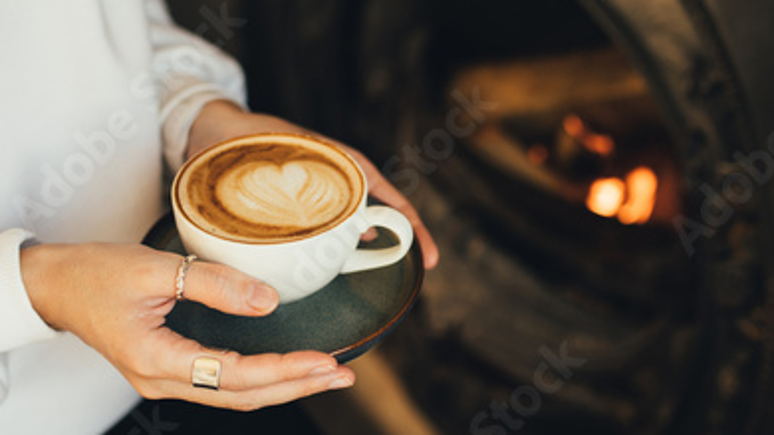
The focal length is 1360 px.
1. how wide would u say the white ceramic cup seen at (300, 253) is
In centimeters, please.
Approx. 8.7 cm.
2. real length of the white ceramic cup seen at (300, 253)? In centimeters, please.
Approx. 12.4 cm.
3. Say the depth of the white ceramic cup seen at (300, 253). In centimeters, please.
Approx. 72.0 cm.
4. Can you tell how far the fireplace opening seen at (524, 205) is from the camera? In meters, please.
Approx. 1.333 m.
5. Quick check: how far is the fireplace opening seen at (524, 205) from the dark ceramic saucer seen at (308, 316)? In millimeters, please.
Approx. 613 mm.
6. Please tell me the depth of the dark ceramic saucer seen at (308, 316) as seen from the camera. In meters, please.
Approx. 0.747 m.
